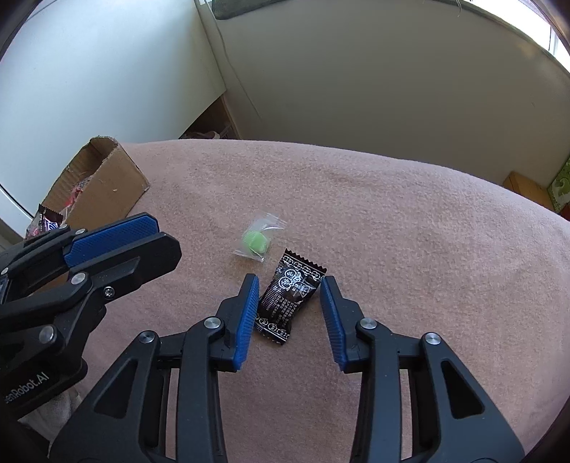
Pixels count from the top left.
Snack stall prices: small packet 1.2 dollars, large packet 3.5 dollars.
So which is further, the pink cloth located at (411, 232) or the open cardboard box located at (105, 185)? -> The open cardboard box.
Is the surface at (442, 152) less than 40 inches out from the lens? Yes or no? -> Yes.
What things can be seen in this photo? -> Gripper, two small packets, open box, pinkish fabric surface
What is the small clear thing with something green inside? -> A small wrapped item, perhaps a candy
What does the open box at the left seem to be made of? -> The box seems to be made of brown cardboard.
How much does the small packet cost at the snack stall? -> The small packet costs 1.2 dollars.
